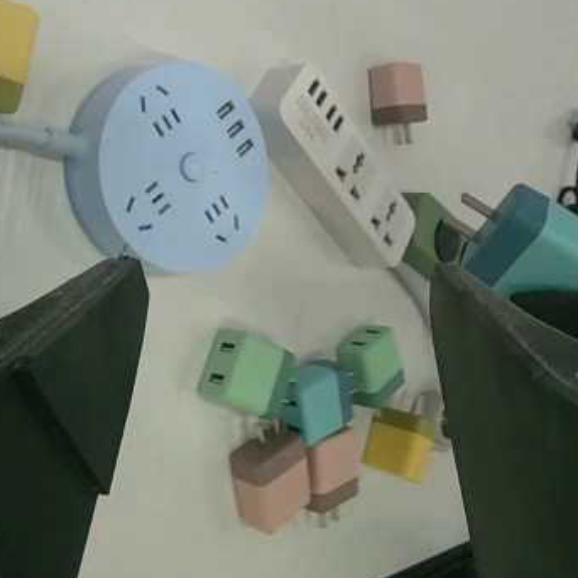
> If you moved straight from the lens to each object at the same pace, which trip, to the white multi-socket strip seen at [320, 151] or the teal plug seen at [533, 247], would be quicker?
The teal plug.
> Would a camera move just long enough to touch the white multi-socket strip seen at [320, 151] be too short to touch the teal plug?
No.
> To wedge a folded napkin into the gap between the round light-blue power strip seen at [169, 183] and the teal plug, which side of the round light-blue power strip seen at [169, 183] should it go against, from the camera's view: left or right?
Right.
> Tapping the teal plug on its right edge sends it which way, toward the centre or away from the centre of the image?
Toward the centre.
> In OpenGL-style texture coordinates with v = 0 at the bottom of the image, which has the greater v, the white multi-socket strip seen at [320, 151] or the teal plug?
The white multi-socket strip.
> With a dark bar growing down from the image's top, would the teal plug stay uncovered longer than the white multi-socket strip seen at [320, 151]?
Yes.
